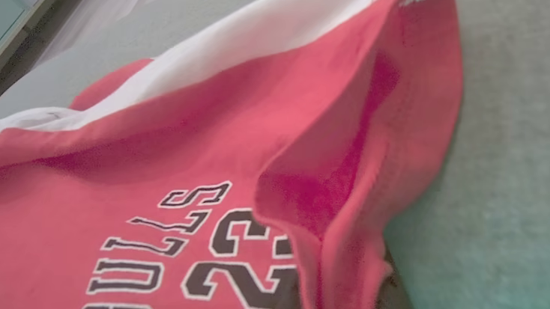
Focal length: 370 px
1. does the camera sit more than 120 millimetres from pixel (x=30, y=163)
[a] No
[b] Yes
[b]
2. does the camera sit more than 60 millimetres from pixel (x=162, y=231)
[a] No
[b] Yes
[b]
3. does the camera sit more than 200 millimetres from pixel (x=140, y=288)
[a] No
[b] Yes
[a]
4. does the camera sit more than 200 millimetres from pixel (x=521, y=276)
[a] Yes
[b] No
[b]
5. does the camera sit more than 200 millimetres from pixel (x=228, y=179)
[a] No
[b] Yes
[a]
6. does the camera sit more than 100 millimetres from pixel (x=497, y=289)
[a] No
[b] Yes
[a]
